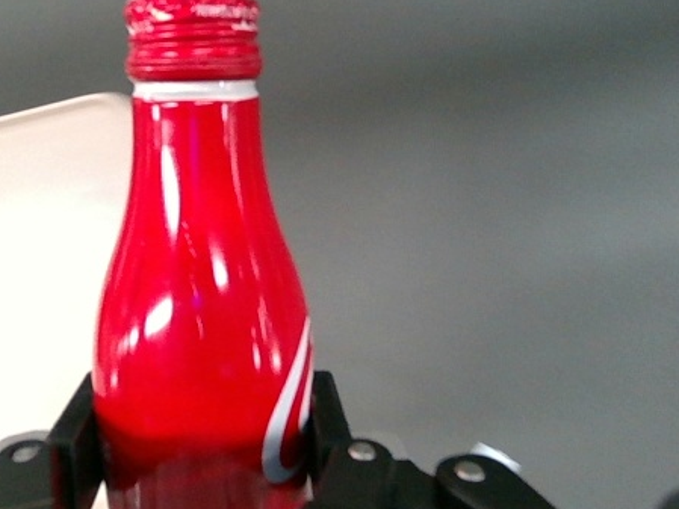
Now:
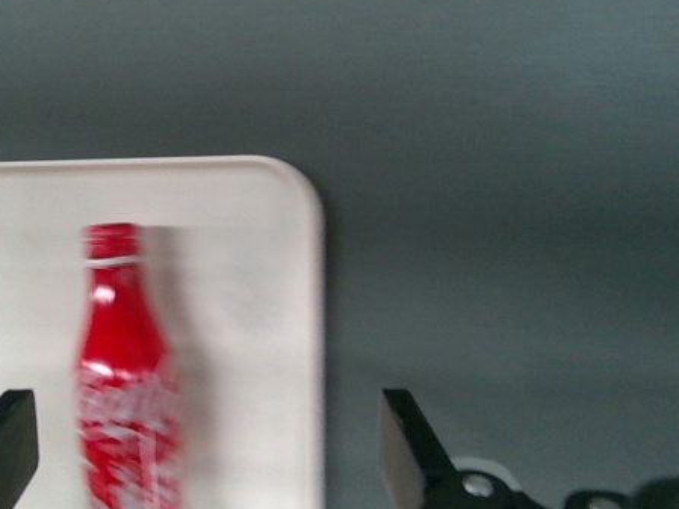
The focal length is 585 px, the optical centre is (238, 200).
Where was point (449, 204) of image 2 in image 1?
[280, 100]
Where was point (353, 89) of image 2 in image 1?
hidden
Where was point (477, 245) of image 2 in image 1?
[308, 130]
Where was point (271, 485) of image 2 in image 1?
hidden
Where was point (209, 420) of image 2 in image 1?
hidden
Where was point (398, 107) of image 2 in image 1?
hidden
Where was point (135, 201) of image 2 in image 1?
[14, 155]
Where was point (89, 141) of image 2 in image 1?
out of view
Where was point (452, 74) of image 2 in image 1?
out of view
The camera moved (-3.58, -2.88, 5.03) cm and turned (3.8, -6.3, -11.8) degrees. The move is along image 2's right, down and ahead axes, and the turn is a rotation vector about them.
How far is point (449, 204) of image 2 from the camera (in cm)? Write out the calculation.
In image 1: (280, 100)
Lens distortion: small
Without the rotation = (280, 100) rotated by (-3.8, 6.3, 11.8) degrees = (360, 155)
Disparity in x = 360 - 449 = -89 px
Pixels from centre = 360 - 238 = 122 px
Depth = (focal length * move right - pixels from centre * move ahead) / disparity = (585 * (-3.58) - 122 * 5.03) / (-89) = (-2094.3 - 613.66) / (-89) = -2707.96 / (-89) = 30.4 cm
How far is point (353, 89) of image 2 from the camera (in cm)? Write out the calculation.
In image 1: hidden, so can't triangulate
Depth: about 31.2 cm
